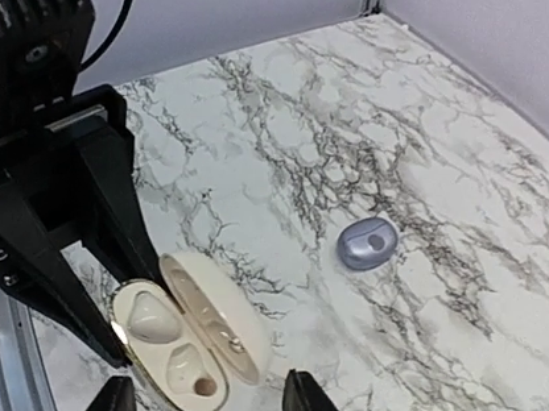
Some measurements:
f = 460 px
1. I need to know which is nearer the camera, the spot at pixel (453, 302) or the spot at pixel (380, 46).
Pretty sure it's the spot at pixel (453, 302).
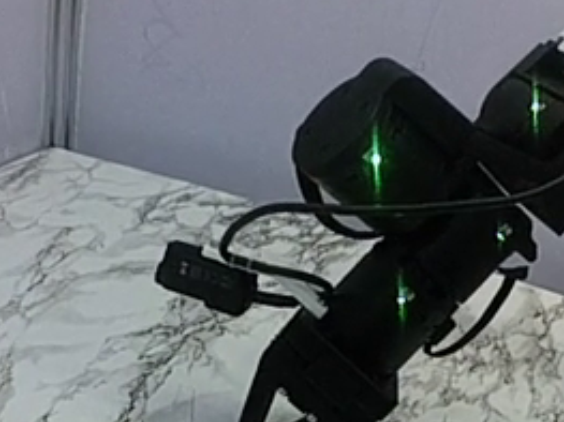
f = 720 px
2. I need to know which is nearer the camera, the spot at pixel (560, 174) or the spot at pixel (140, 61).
Pretty sure it's the spot at pixel (560, 174).
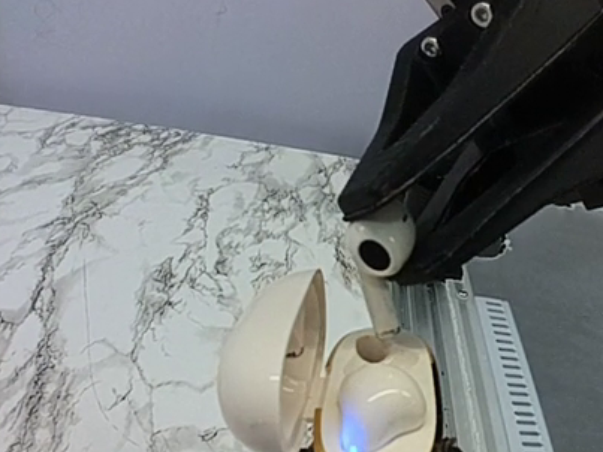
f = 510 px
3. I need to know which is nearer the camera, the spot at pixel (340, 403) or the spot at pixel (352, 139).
Pretty sure it's the spot at pixel (340, 403).
